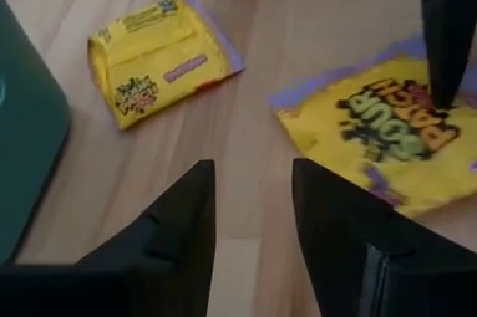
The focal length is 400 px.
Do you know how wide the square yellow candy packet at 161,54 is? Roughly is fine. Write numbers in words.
Seventy-two millimetres
